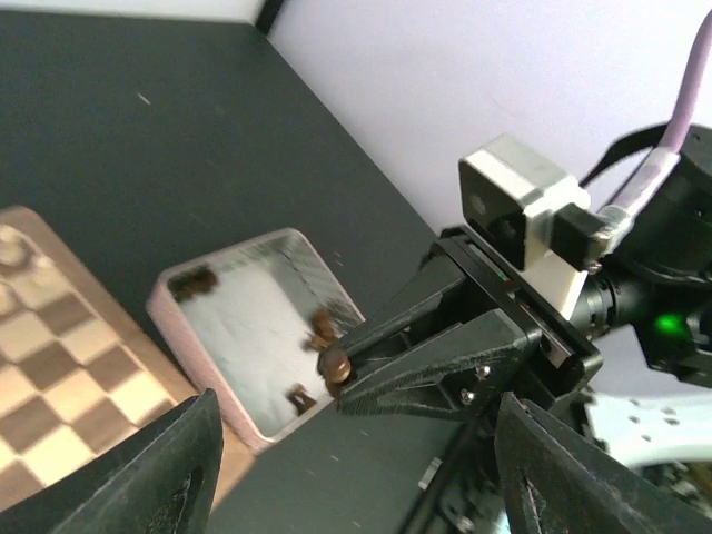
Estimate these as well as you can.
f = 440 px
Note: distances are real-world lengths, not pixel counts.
Measure the point at (535, 18) to the point at (630, 22), straight line.
Answer:
Approximately 11.3 centimeters.
Does the point at (535, 18) fall at a range of less than 27 centimeters from the camera?
Answer:
no
What's farther from the viewpoint: the point at (681, 259) or the point at (523, 195)?
Answer:
I'd go with the point at (681, 259).
What is the depth value of the point at (23, 216)?
Answer:
I'd say 35.0 centimeters.
In this photo, does the point at (676, 55) lie less than 100 centimeters from the point the shot was taken from?
Answer:
yes
Give the depth of the point at (630, 22) relative to the camera.
Answer:
Maybe 52.6 centimeters.
